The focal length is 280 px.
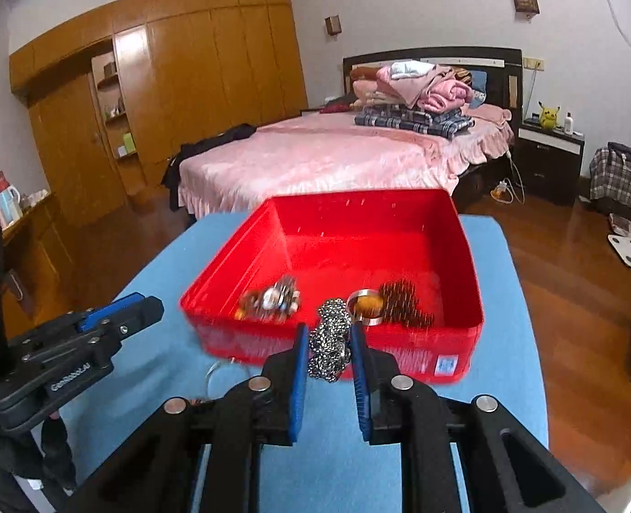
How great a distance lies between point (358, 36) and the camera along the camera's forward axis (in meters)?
2.270

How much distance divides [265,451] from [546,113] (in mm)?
2045

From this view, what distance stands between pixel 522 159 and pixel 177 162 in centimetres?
230.7

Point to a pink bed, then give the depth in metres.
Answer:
(329, 153), 0.992 metres

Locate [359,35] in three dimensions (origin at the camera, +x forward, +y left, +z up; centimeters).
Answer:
(224.7, -43.4, 234.0)

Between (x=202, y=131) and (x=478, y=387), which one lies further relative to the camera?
(x=202, y=131)

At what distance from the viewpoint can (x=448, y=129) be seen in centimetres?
106.8

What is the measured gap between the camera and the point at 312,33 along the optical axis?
2.694 metres

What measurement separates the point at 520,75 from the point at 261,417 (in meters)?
2.373

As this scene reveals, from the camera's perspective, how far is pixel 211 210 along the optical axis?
1.152 m

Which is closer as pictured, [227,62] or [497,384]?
[497,384]

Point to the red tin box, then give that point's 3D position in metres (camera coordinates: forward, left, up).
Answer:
(374, 231), at (0.380, -0.082, 0.035)

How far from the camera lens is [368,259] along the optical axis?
13.57 inches

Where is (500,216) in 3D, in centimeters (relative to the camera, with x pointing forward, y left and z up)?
(129.9, -102.3, 22.6)

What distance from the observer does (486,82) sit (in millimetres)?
1532

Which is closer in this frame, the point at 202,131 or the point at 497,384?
the point at 497,384

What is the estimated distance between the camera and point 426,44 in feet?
5.883

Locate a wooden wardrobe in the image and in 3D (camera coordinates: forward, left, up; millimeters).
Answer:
(170,84), at (2329, 1613, 1871)

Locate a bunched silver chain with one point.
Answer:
[329, 344]

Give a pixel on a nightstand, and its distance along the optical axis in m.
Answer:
(549, 153), 1.201 m

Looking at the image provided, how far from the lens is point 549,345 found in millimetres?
633

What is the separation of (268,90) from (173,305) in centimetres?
351.4
